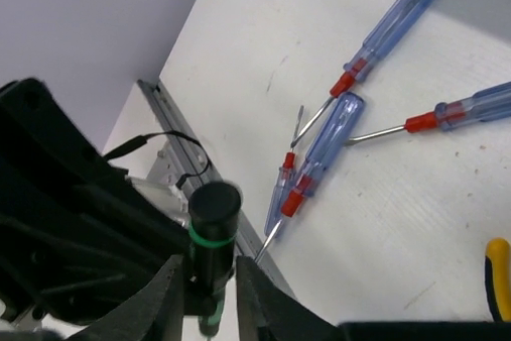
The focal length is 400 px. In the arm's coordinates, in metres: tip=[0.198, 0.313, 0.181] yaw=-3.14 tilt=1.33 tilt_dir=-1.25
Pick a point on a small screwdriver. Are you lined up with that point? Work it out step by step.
Small screwdriver: at (505, 100)
Going straight down, the gripper lands at: (208, 265)
Offset right in the image ≈ 0.066 m
Offset up in the image ≈ 0.107 m
Image right, in the arm's axes = (cos(yaw), sin(yaw)) = (cos(-3.14), sin(-3.14)) = (-1.000, -0.002)
Image up, in the arm's axes = (-sin(yaw), cos(yaw)) = (0.002, -1.000)
Move = offset right · image right + offset up · image up = 0.066 · (-1.000, -0.002) + 0.107 · (0.002, -1.000) = (-0.066, -0.107) m
Target = tip + move = (0.198, 0.313) + (-0.066, -0.107) = (0.132, 0.206) m
Distance to move = √((-0.066)² + (-0.107)²) = 0.126 m
Lined up (within 0.02 m)? 0.126 ≥ 0.02, so no
